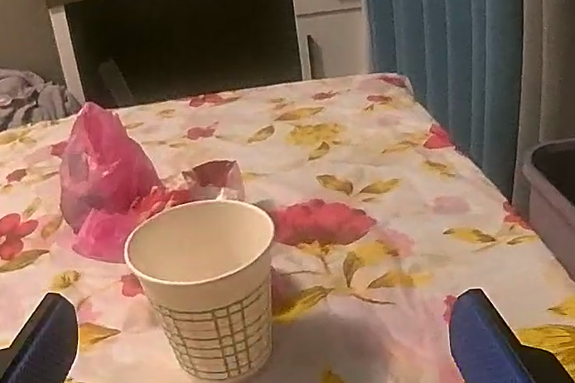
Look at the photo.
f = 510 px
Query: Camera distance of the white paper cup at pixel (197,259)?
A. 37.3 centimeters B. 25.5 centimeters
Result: B
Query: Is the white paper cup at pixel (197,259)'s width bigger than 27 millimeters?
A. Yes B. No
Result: A
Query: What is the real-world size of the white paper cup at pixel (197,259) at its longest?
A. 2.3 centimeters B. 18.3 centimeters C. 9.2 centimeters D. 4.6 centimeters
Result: C
